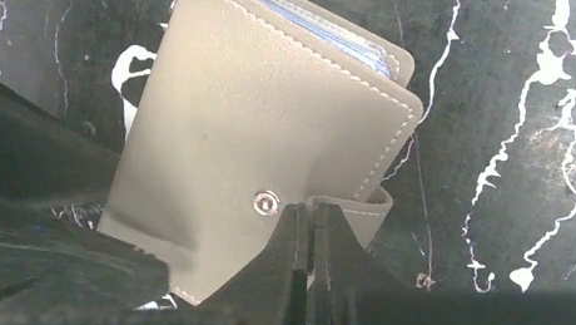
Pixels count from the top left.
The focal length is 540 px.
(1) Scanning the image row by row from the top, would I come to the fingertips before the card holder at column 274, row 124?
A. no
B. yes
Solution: A
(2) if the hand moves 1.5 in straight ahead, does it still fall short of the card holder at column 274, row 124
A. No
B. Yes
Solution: A
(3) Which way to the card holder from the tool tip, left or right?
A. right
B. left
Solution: B
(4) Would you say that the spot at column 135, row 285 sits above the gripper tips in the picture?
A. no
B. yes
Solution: A
